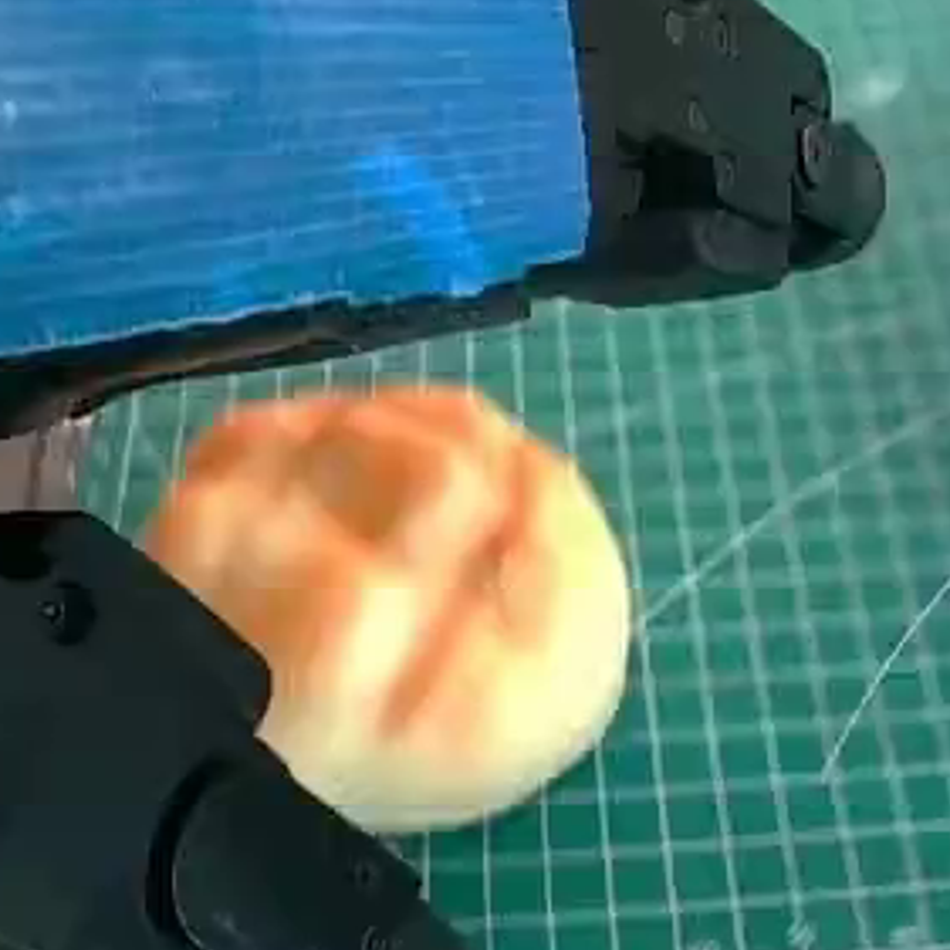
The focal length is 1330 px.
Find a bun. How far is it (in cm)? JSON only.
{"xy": [397, 596], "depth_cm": 19.5}
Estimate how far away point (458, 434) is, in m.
0.212
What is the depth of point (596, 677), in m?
0.211
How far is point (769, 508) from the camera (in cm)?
26.0
